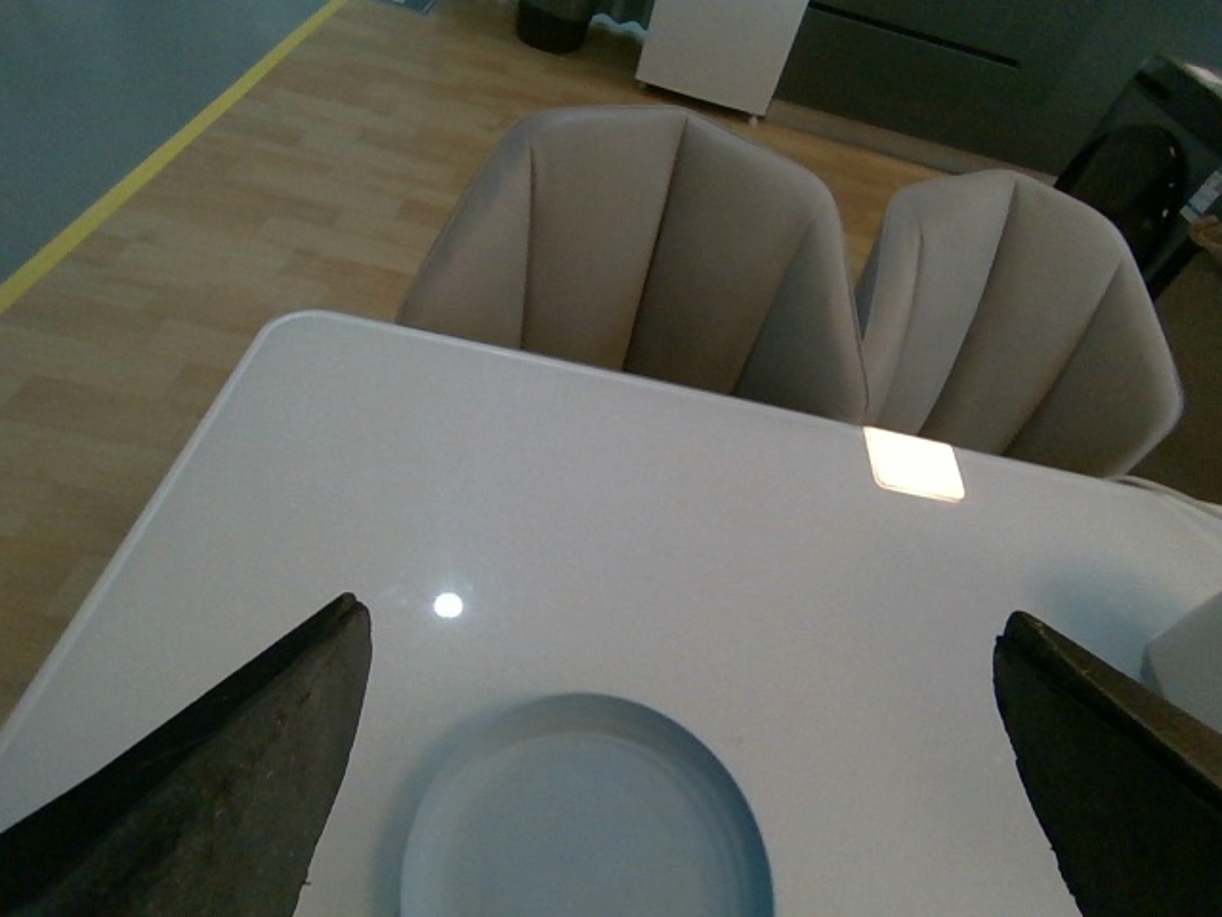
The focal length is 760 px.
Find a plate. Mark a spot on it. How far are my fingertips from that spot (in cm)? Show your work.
Where the fingertips would meet: pixel (676, 629), depth ≈ 10.2 cm
Plate: pixel (583, 812), depth ≈ 43.3 cm
Forward = object depth − fingertip depth = 43.3 − 10.2 = 33.1 cm
Right of the fingertips ≈ -2.4 cm
Down from the fingertips ≈ 17.5 cm
Total distance = √(forward² + right² + down²) = √(33.1² + (-2.4)² + 17.5²) = 37.5 cm
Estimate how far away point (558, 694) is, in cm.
47.7
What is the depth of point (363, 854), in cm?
39.9
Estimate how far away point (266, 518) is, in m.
0.548
